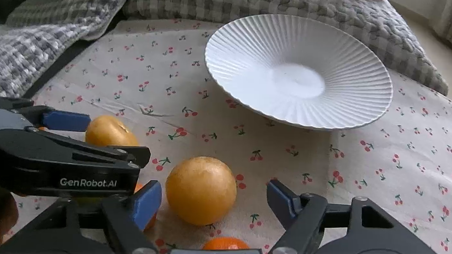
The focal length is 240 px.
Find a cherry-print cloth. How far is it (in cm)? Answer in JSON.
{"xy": [392, 167], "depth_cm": 19.5}
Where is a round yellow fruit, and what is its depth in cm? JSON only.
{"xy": [201, 190], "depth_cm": 14.8}
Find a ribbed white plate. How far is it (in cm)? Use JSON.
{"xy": [280, 45], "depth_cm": 29.1}
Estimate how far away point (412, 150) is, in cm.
20.6
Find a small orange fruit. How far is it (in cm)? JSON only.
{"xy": [225, 243], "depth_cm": 13.5}
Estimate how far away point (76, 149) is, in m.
0.117
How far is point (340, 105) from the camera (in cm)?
21.6
